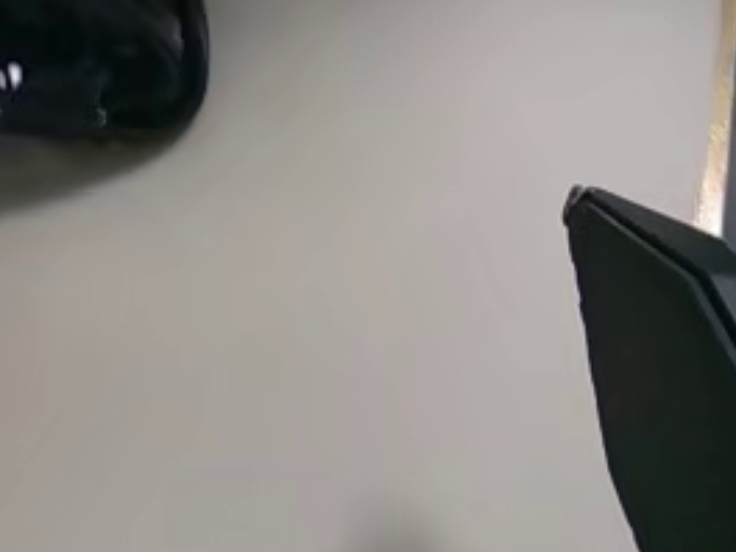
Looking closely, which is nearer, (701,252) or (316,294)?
(701,252)

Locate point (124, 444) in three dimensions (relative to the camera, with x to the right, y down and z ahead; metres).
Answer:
(-0.034, 0.024, 0.154)

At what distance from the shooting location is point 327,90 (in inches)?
7.98

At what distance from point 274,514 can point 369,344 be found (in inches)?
1.24

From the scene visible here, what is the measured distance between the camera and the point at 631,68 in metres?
0.219

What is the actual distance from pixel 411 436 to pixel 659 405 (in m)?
0.057

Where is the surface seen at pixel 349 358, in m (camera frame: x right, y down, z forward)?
(-0.003, 0.012, 0.169)

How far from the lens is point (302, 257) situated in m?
0.179

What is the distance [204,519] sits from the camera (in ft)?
0.492

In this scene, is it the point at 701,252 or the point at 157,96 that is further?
the point at 157,96

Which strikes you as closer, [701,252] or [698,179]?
[701,252]

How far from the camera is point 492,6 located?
225 mm

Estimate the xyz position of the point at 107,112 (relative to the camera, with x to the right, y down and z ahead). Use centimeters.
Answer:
(-4.3, -2.7, 17.8)

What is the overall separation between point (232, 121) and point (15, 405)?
66mm

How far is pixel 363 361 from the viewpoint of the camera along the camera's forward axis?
0.169 metres

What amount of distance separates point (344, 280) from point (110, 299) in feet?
0.121

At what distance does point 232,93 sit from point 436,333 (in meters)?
0.059

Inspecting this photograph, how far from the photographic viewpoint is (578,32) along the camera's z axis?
22.4 cm

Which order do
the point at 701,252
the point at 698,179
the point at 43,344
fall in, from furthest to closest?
the point at 698,179 > the point at 43,344 > the point at 701,252

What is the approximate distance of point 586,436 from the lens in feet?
0.554

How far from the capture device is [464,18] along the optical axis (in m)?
0.221

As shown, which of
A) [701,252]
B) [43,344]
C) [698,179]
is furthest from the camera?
[698,179]

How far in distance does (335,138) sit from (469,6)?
48 millimetres
